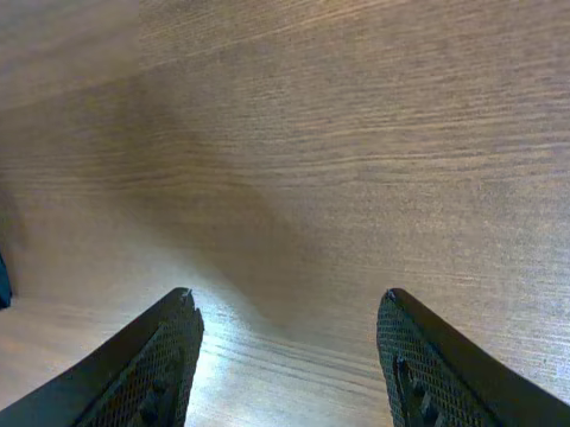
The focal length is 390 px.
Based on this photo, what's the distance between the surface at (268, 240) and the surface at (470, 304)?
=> Close to 0.15m.
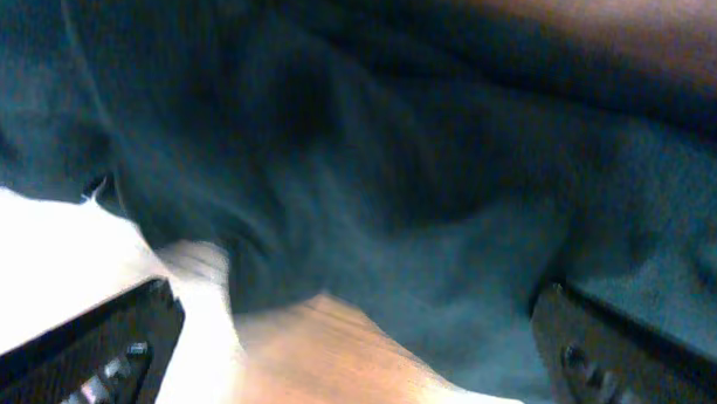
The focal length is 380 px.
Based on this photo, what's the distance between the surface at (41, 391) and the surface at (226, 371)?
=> Close to 0.19m.
